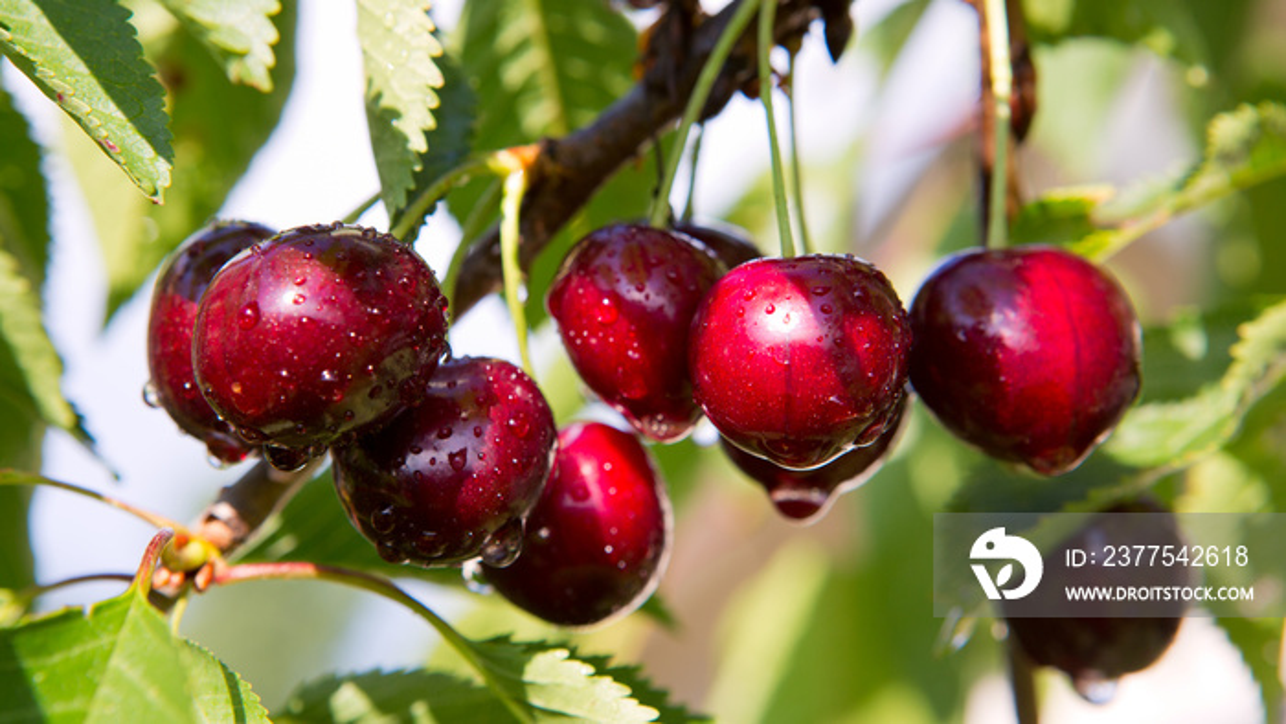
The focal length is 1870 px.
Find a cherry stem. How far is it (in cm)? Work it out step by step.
Position in the image: (511, 247)
Opposite edges: (506, 151), (528, 375)
Size in pixels = √((528 − 506)² + (375 − 151)²) = 225 px
True size ≈ 2.3 cm
Distance = focal length × true size ÷ size in pixels = 1870 × 2.3 ÷ 225 = 19.1 cm
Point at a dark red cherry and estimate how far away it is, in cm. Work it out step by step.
Position in the image: (318, 335)
Opposite edges: (197, 379), (439, 291)
Size in pixels = √((439 − 197)² + (379 − 291)²) = 258 px
True size ≈ 2.3 cm
Distance = focal length × true size ÷ size in pixels = 1870 × 2.3 ÷ 258 = 16.7 cm
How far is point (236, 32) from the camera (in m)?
0.182
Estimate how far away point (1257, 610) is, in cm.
25.0
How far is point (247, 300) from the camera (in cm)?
16.9
